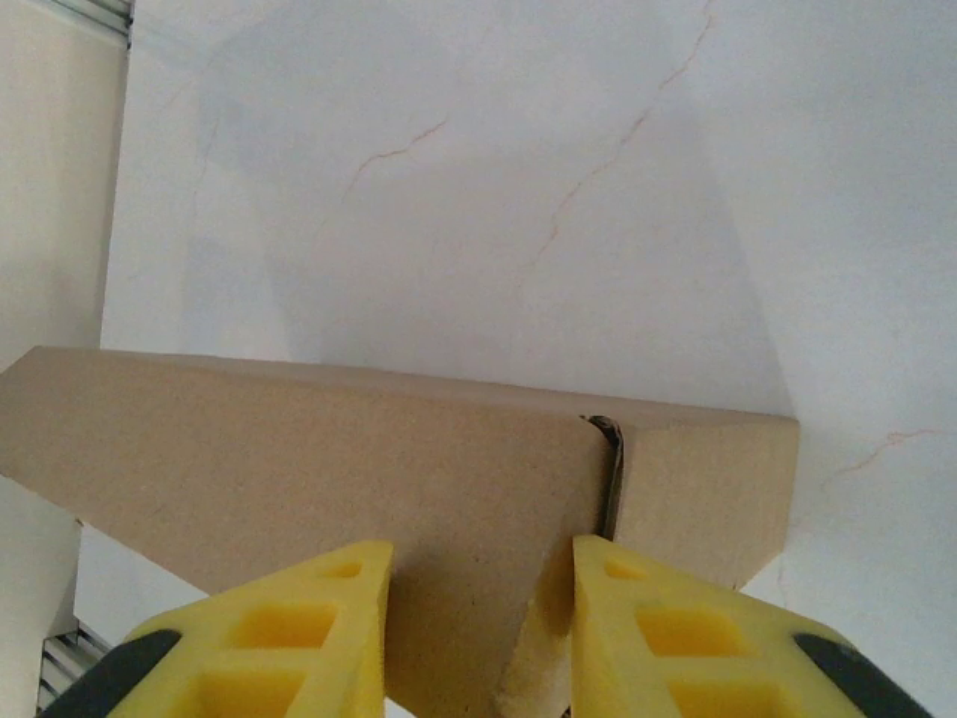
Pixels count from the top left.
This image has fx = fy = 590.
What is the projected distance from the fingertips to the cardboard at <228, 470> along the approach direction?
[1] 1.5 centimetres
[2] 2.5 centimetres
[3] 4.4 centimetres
[3] 4.4 centimetres
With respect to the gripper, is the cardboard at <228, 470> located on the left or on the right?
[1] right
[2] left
[2] left
